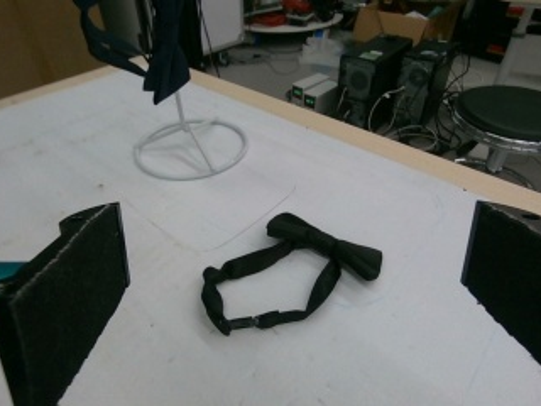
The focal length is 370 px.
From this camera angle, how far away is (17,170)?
0.419 m

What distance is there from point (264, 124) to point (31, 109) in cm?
36.2

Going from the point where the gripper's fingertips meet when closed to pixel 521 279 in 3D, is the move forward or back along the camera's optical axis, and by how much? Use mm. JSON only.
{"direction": "back", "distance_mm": 34}

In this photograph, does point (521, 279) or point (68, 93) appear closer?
point (521, 279)

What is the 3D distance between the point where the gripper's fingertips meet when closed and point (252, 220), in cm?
23.6

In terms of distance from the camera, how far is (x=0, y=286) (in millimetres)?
54

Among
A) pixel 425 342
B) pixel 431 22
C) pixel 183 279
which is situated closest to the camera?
pixel 425 342

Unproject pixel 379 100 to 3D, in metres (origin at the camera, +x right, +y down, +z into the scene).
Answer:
(0.478, -0.451, 1.634)

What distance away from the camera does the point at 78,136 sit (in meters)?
0.478

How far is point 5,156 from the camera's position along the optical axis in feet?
1.446

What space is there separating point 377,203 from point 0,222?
370mm

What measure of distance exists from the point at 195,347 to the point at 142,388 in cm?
4.0

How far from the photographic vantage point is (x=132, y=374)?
0.236 metres

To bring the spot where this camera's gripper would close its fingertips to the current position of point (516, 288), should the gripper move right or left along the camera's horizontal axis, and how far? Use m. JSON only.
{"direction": "right", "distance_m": 0.048}

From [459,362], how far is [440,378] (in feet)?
0.059

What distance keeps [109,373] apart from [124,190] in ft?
0.663

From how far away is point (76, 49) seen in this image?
6.043ft

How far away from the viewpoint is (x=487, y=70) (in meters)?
2.338

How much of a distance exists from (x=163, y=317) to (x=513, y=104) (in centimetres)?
111.1

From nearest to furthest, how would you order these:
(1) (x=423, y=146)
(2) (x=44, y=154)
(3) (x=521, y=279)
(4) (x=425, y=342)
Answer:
(3) (x=521, y=279), (4) (x=425, y=342), (2) (x=44, y=154), (1) (x=423, y=146)

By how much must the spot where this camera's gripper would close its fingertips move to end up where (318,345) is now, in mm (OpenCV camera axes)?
(28, 91, 139)

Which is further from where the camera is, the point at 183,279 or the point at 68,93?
the point at 68,93

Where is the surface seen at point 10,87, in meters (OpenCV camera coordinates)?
(-1.264, -0.565, 1.725)

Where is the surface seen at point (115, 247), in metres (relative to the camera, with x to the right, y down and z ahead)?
(-0.035, 0.010, 0.081)

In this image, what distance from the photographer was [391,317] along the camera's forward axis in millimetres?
269

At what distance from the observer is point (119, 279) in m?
0.083

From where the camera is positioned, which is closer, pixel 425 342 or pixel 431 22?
pixel 425 342
